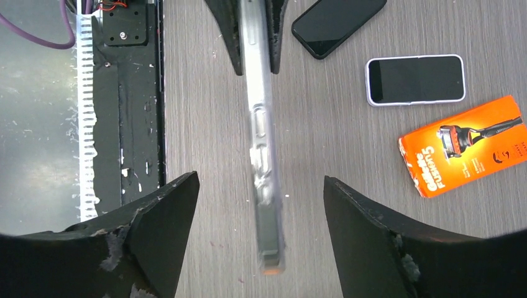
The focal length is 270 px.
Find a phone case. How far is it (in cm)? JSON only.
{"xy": [261, 156], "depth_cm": 11.0}
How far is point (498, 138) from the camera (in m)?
0.400
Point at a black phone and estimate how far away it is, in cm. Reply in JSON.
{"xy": [339, 25], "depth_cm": 42.3}
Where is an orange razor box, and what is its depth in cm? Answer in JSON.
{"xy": [469, 146], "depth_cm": 40.1}
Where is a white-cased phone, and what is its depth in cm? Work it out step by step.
Pixel: (416, 78)
Opposite edges: (365, 83), (464, 77)
Size in pixels = sqrt((464 - 365)**2 + (83 - 77)**2) = 99 px
Physical size ~ 15.6 cm
Depth = focal length * physical size / size in pixels = 270 * 15.6 / 99 = 42.5 cm
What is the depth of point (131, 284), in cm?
7.8
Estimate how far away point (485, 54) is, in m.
0.428
